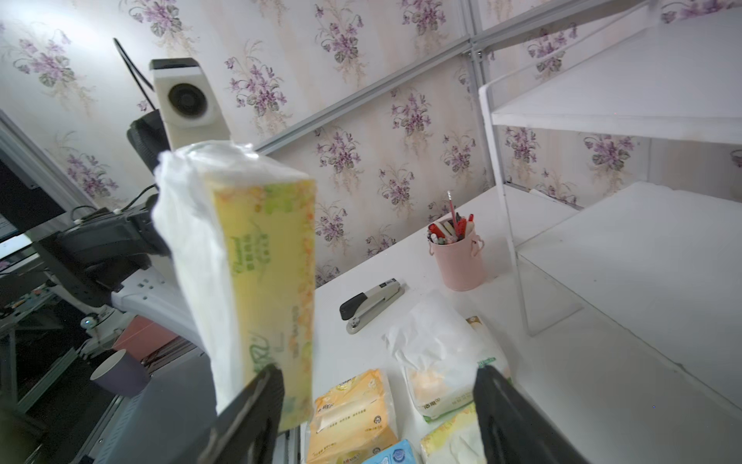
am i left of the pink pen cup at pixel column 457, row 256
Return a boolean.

true

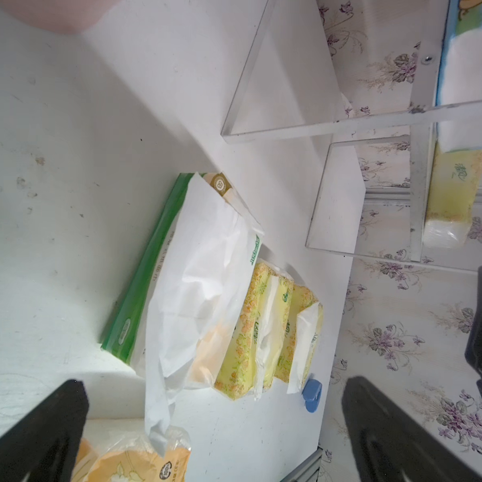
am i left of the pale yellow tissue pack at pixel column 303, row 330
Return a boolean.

true

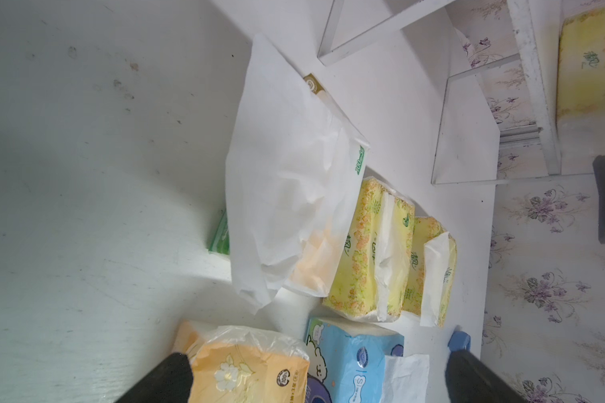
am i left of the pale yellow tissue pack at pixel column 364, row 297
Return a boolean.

true

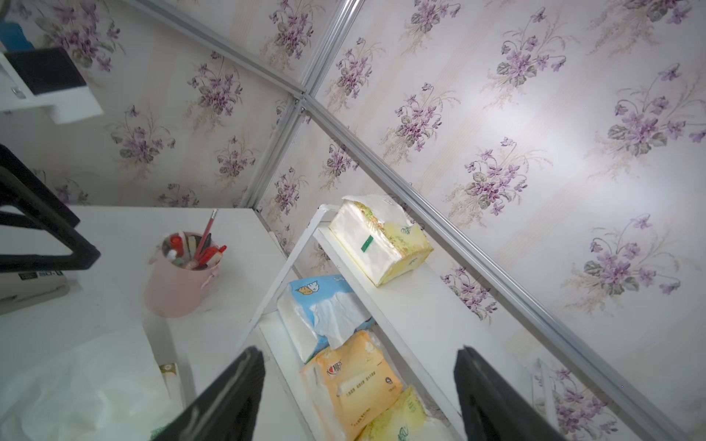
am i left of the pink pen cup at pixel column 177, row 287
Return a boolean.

false

